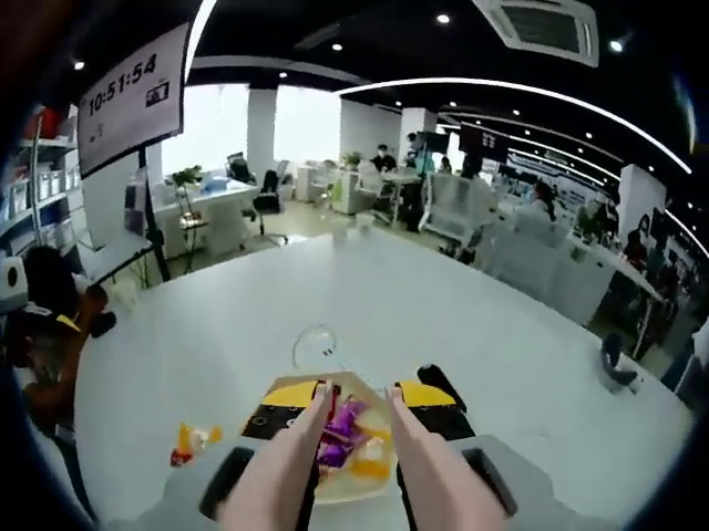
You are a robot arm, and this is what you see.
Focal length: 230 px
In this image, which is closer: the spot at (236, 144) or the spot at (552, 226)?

The spot at (552, 226).

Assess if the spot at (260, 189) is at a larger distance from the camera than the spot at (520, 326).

Yes.

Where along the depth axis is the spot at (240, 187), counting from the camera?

~2.00 m.

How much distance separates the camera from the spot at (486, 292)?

~0.63 m.

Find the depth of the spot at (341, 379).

~0.33 m.

